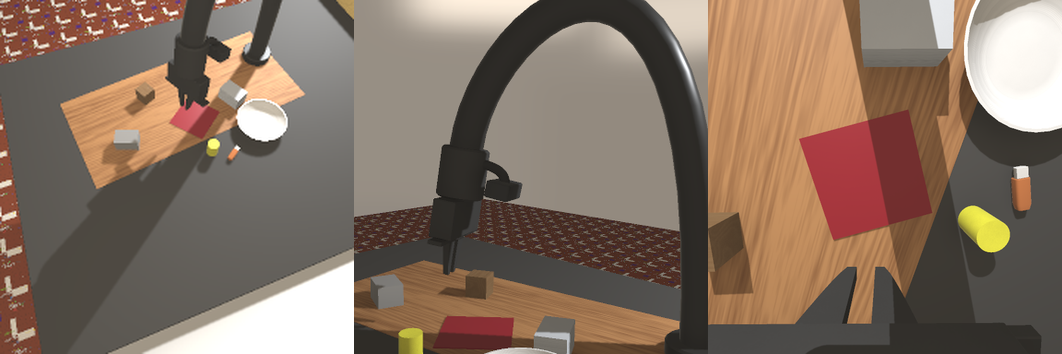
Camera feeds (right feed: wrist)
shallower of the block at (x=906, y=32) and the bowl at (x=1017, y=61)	The block.
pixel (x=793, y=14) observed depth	17.9 centimeters.
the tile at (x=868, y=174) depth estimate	20.6 centimeters.
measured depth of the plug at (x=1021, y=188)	20.8 centimeters.
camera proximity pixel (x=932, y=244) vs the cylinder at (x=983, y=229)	The cylinder at (x=983, y=229).
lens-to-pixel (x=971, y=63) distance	17.8 centimeters.
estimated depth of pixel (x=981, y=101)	17.4 centimeters.
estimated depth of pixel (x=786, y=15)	17.9 centimeters.
